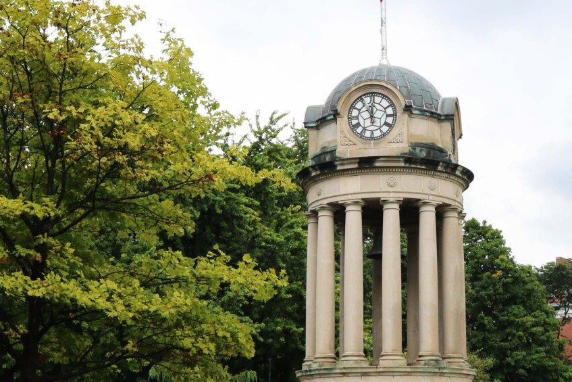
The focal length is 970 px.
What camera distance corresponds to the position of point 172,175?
44.7 feet

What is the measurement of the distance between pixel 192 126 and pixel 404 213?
19752mm

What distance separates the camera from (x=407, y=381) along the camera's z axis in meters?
26.9

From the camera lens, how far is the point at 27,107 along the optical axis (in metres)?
13.3

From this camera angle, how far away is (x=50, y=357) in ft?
46.9

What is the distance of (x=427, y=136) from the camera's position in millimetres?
29417

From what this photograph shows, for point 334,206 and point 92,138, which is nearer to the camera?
point 92,138

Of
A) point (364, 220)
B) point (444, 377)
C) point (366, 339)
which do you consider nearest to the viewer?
point (444, 377)

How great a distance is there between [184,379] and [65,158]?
362cm

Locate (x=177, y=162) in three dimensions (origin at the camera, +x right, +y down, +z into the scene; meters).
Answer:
(-1.42, -0.37, 12.97)

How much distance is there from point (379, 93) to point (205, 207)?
679 cm

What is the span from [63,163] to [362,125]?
56.0 feet

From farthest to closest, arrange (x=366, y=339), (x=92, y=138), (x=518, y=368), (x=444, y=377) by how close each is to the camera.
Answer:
1. (x=518, y=368)
2. (x=366, y=339)
3. (x=444, y=377)
4. (x=92, y=138)

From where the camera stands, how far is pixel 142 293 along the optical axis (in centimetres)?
1258

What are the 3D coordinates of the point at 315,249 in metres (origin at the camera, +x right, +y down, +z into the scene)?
(0.92, 1.81, 29.82)

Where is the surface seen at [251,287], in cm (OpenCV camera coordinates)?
(-48, 138, 1402)

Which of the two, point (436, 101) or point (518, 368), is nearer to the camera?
point (436, 101)

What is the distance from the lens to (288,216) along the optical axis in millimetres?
37197

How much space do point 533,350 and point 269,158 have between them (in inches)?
940

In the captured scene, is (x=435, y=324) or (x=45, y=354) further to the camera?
(x=435, y=324)

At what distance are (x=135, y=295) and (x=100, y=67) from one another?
10.0 feet

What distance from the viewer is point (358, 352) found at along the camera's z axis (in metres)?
27.8

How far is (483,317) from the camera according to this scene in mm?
54396
